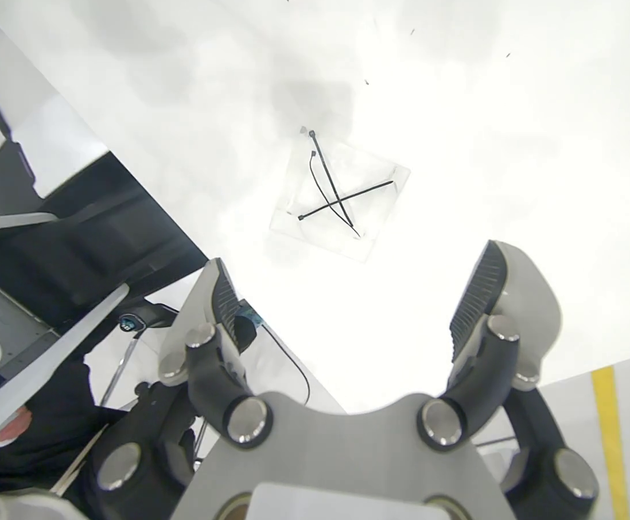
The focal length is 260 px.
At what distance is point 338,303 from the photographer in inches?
12.19

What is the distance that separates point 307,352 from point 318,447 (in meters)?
0.308

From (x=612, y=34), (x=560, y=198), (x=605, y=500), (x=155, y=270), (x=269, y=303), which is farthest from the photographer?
(x=605, y=500)

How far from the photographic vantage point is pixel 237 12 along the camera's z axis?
18.9cm

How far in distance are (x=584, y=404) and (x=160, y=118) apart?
6.729 feet

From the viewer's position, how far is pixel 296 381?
1.435 meters

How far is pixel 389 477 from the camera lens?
0.174ft

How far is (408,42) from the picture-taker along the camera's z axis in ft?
0.584

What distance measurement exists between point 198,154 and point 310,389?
4.722 feet

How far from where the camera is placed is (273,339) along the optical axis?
4.265ft

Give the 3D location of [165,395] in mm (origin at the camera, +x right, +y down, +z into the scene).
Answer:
(-42, 38, 83)

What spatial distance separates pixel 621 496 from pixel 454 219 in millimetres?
2855

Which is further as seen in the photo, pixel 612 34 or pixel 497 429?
pixel 497 429

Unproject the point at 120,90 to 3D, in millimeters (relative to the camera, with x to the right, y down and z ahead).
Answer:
(-162, -145, 231)

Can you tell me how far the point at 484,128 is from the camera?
196mm

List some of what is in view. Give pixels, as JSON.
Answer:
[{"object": "shallow clear tray", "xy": [384, 209]}]

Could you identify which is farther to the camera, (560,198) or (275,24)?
(560,198)

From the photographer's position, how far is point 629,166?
18.8 centimetres
